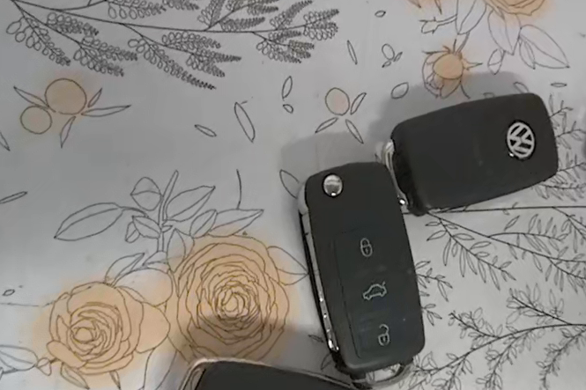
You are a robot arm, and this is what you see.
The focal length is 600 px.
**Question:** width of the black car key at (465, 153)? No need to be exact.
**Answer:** 3cm

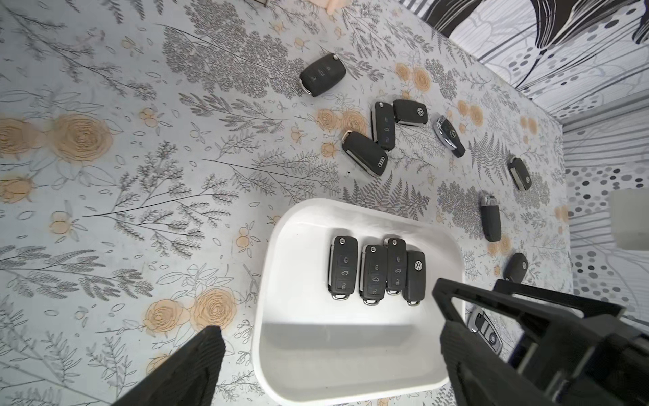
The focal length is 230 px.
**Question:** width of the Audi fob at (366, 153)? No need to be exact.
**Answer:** 3cm

